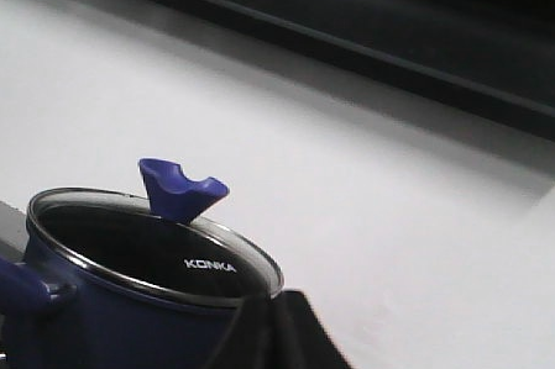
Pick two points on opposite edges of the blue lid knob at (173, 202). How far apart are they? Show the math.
Real span ~ 3.1 cm
Opposite edges: (167, 219), (184, 175)
Span in the image = sqrt((184 - 167)**2 + (219 - 175)**2) = 47 px
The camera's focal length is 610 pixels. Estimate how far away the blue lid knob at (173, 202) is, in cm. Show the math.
Distance from the camera = focal length * real span / span in the image = 610 * 3.1 / 47 = 40.2 cm
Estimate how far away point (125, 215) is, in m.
0.406
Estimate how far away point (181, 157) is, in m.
0.693
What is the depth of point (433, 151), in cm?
58.4
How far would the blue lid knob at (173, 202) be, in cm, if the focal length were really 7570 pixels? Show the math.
Distance from the camera = focal length * real span / span in the image = 7570 * 3.1 / 47 = 499.3 cm
